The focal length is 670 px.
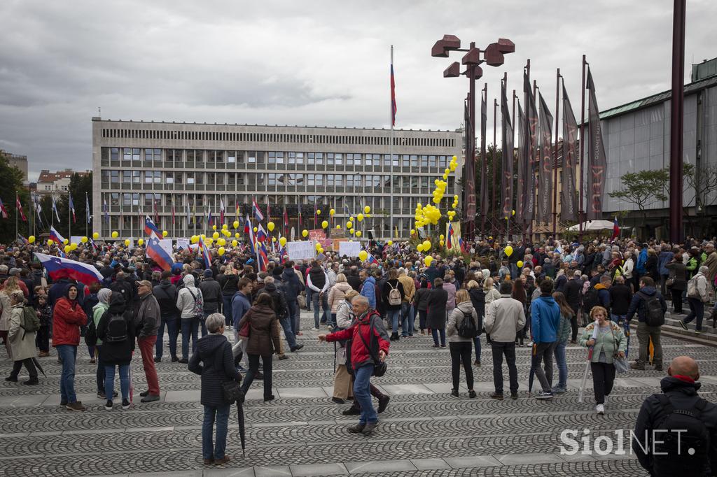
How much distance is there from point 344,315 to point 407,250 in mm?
24761

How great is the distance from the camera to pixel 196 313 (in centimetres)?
1234

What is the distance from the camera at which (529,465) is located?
22.7 feet

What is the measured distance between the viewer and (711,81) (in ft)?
138

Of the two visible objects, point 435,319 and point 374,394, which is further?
point 435,319

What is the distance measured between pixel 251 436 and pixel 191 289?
5072mm

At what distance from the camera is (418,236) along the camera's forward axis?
120 feet

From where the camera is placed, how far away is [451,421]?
8.70 meters

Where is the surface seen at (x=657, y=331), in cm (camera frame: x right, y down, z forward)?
(527, 165, 1181)

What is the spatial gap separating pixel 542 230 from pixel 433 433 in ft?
200

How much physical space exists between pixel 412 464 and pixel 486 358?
6.73m

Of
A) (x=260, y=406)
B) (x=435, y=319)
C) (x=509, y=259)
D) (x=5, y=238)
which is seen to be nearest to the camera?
(x=260, y=406)

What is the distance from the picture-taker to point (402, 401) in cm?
978

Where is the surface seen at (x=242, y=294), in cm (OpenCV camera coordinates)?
(-203, 98, 1174)

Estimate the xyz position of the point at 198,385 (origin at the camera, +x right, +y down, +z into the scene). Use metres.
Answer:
(-2.59, 2.38, 10.86)

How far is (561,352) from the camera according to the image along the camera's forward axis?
10070 millimetres

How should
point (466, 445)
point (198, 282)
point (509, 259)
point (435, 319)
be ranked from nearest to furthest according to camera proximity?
1. point (466, 445)
2. point (435, 319)
3. point (198, 282)
4. point (509, 259)

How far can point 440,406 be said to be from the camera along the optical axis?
9.55m

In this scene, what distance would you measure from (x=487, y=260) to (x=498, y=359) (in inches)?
638

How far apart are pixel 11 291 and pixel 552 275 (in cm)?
1483

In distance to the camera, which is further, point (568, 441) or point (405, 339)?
point (405, 339)

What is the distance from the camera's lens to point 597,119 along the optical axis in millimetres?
26266

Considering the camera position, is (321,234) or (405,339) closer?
(405,339)
